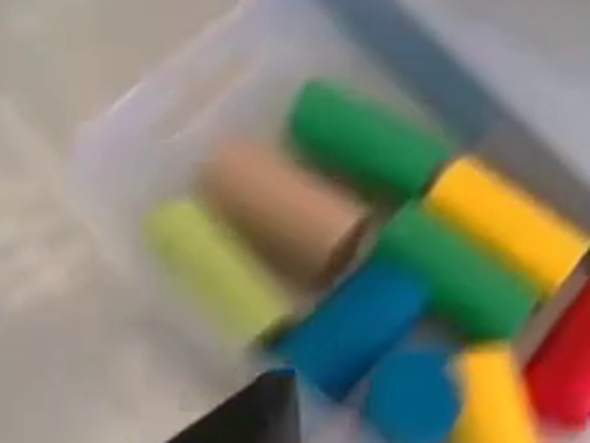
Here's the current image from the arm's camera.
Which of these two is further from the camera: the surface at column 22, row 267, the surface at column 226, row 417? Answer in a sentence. Of the surface at column 22, row 267 and the surface at column 226, row 417, the camera is farther from the surface at column 22, row 267.
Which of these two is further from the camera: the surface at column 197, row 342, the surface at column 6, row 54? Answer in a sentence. Of the surface at column 197, row 342 and the surface at column 6, row 54, the camera is farther from the surface at column 6, row 54.
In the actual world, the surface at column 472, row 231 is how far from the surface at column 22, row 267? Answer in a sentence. A string stretched from the surface at column 472, row 231 to the surface at column 22, row 267 would measure 6.8 inches.
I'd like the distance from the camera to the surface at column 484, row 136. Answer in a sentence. The distance from the camera to the surface at column 484, row 136 is 12.9 inches.
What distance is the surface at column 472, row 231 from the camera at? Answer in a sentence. Along the camera's viewing axis, the surface at column 472, row 231 is 11.6 inches out.
